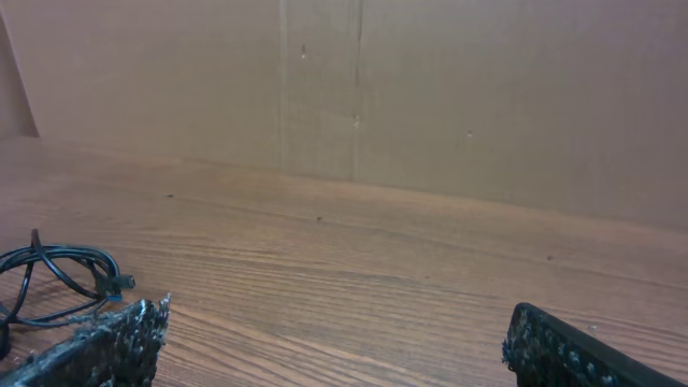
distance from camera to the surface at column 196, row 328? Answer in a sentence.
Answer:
I'd estimate 32.8 cm.
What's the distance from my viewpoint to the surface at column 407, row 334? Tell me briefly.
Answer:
32.4 cm.
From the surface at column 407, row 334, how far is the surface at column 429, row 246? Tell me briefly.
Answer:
Approximately 15.5 cm.
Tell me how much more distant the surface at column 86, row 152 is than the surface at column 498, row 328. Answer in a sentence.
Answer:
The surface at column 86, row 152 is farther by 45.0 cm.
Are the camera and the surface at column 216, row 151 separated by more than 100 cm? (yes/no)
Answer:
No
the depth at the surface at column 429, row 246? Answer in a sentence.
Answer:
The camera is 45.6 cm from the surface at column 429, row 246.
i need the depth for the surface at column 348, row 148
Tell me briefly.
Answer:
Somewhere near 63.0 cm.
